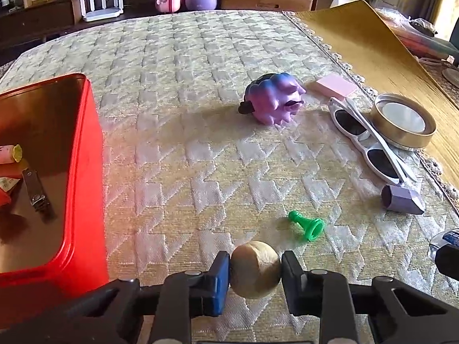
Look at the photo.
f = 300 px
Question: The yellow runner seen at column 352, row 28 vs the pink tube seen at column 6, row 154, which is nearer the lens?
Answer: The pink tube

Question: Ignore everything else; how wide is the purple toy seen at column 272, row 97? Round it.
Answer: 5cm

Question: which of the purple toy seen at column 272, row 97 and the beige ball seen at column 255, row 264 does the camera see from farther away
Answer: The purple toy

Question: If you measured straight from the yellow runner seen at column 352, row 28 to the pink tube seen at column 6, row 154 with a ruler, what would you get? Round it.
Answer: 60cm

